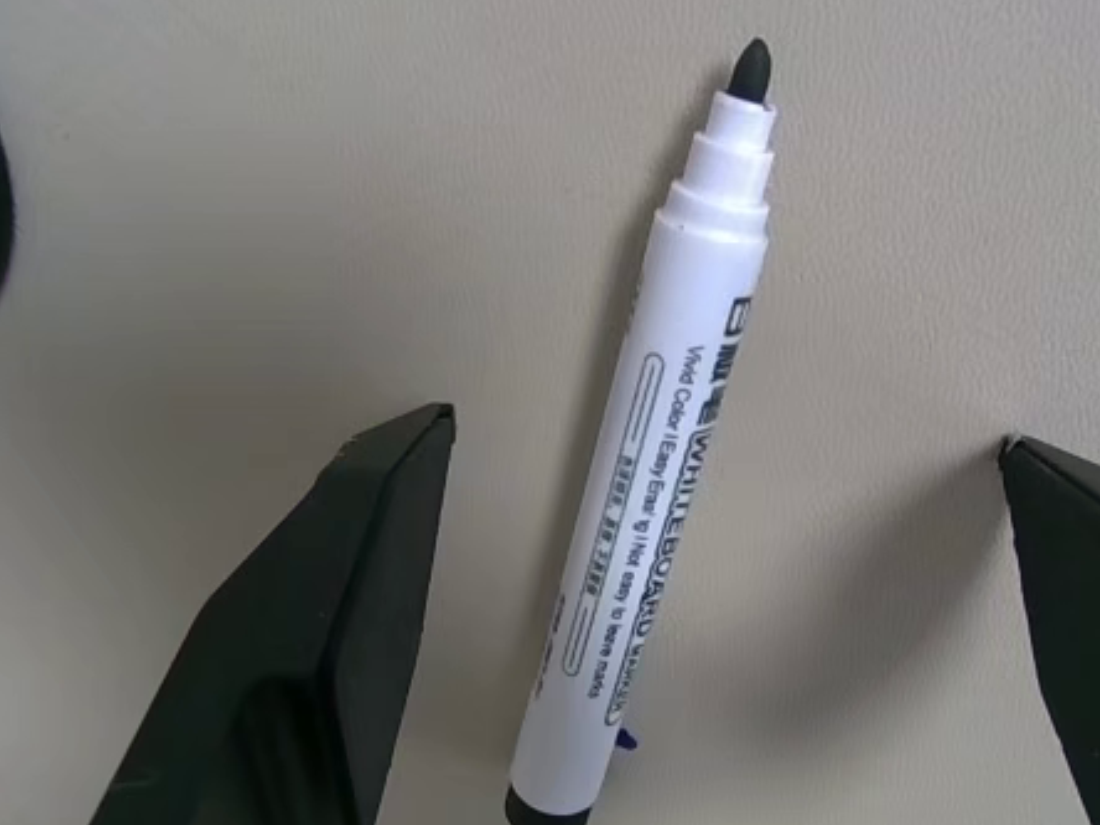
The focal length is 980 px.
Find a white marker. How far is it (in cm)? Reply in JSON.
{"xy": [652, 489], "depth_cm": 12.3}
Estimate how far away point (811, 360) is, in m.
0.128
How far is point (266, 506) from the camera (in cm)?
14.6
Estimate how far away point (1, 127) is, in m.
0.127
